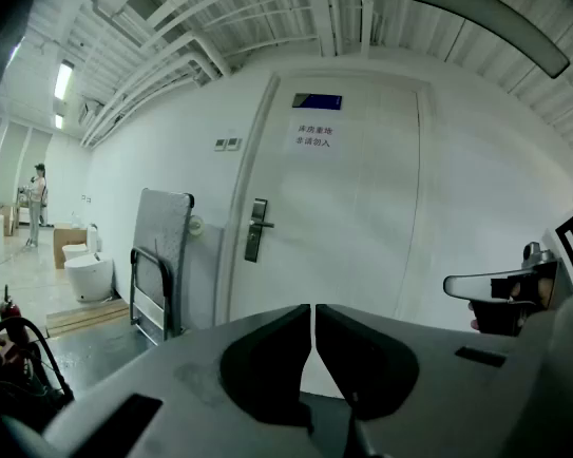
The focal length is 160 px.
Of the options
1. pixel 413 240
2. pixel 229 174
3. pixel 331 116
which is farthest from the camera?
pixel 229 174

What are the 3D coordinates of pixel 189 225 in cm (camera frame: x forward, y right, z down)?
(88.9, -57.6, -2.1)

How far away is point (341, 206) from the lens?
2.325 ft

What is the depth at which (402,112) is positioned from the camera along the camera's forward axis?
61.8 cm

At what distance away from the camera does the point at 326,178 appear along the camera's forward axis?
2.403ft

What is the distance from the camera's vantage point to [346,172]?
70.5 centimetres

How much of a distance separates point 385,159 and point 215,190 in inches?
38.65

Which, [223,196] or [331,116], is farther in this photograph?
[223,196]

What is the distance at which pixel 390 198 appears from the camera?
64.2cm

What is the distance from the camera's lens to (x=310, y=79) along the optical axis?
2.533ft

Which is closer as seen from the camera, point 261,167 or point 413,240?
point 413,240

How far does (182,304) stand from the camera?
1.06 metres

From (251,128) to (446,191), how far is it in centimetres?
114.3

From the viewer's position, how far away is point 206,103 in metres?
1.08

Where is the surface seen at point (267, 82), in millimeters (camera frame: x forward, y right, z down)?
(881, -163, -1013)

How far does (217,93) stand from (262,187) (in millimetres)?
1031

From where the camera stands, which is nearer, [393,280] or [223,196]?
[393,280]

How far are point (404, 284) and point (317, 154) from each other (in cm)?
76.8

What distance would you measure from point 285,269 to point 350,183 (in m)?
0.53

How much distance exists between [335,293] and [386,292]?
9.72 inches

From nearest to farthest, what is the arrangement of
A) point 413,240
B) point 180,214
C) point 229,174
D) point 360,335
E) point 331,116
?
point 360,335 → point 413,240 → point 331,116 → point 180,214 → point 229,174

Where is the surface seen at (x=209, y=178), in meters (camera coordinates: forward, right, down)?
(0.988, -0.510, -0.324)

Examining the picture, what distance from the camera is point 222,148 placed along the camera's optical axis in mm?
968
